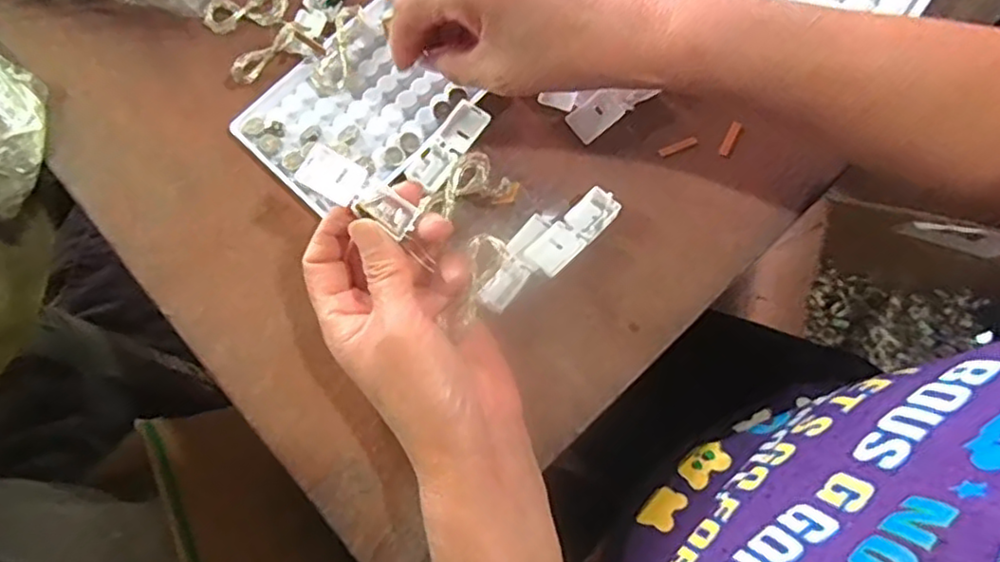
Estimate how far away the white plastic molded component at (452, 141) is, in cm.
36.5
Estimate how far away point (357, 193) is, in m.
0.291
